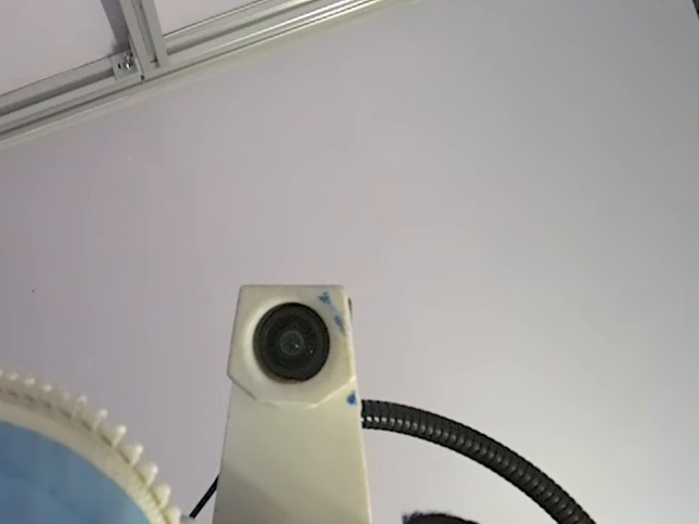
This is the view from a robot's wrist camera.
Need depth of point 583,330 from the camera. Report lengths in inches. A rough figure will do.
Approximately 31 inches.
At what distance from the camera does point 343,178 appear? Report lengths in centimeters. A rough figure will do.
80 centimeters.
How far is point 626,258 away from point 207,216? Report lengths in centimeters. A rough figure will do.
Close to 42 centimeters.
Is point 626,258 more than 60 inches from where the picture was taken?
no
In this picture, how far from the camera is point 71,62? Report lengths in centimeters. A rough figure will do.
Looks like 75 centimeters.
